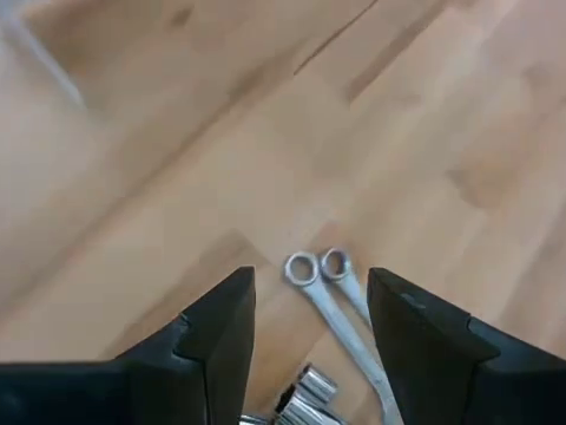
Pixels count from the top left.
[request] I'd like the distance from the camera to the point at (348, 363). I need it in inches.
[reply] 9.3
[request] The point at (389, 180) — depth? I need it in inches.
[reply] 10.9
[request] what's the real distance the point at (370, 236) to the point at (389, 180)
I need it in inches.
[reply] 1.8
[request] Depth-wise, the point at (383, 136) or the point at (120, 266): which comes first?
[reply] point at (120, 266)
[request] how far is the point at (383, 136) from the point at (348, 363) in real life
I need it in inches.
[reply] 6.3
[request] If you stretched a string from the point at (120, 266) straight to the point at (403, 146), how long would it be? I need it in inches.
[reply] 8.3
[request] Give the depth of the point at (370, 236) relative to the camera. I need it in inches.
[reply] 10.3
